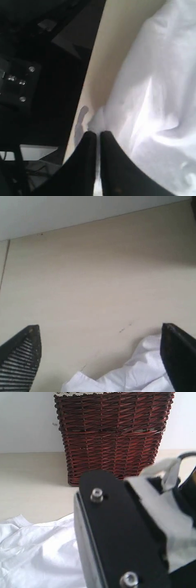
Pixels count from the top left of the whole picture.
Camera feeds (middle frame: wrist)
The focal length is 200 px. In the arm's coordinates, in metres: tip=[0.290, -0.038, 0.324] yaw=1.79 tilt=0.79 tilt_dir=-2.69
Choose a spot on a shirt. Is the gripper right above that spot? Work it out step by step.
Shirt: at (144, 373)
Going straight down, the gripper lands at: (134, 361)
Offset right in the picture ≈ 0.019 m
Offset up in the picture ≈ -0.023 m
Picture right, in the arm's axes = (cos(yaw), sin(yaw)) = (cos(1.79), sin(1.79)) = (-0.217, 0.976)
Picture up, in the arm's axes = (-sin(yaw), cos(yaw)) = (-0.976, -0.217)
Move = offset right × picture right + offset up × picture up = 0.019 × (-0.217, 0.976) + (-0.023) × (-0.976, -0.217) = (0.018, 0.024) m
New position = tip + move = (0.290, -0.038) + (0.018, 0.024) = (0.308, -0.014) m
Length of the move = √(0.018² + 0.024²) = 0.030 m
Lined up (within 0.02 m)? 0.030 ≥ 0.02, so no
